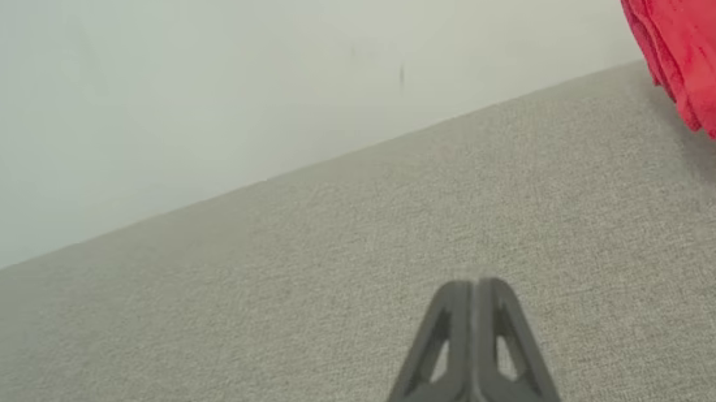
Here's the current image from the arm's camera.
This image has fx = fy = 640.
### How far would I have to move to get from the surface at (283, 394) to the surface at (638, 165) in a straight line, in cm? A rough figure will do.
Somewhere around 19 centimetres.

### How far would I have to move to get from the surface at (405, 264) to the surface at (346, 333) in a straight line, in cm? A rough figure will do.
Somewhere around 4 centimetres.

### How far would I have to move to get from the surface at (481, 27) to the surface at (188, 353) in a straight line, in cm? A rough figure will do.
Somewhere around 41 centimetres.

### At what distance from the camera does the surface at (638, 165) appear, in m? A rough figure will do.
That's 0.28 metres.

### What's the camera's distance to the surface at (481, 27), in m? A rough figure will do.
0.59 metres or so.

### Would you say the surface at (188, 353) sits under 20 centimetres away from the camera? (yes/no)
No

